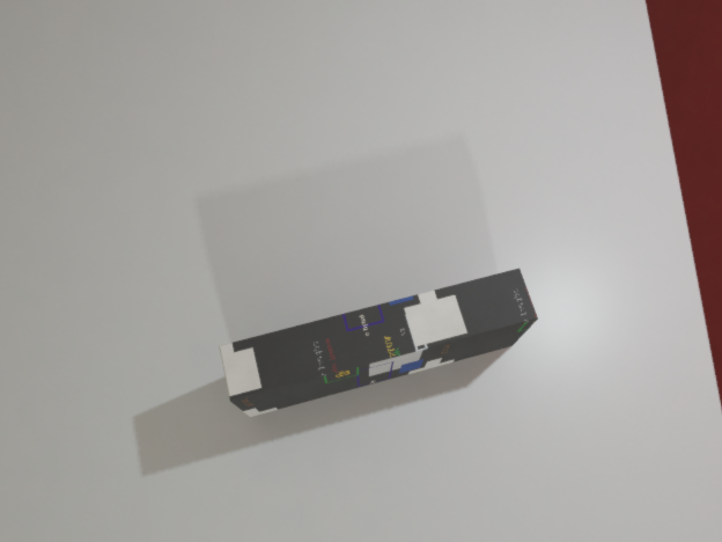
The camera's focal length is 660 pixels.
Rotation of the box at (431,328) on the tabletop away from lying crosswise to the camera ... 15°
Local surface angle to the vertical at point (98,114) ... 90°
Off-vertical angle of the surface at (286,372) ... 90°
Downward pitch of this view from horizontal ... 70°
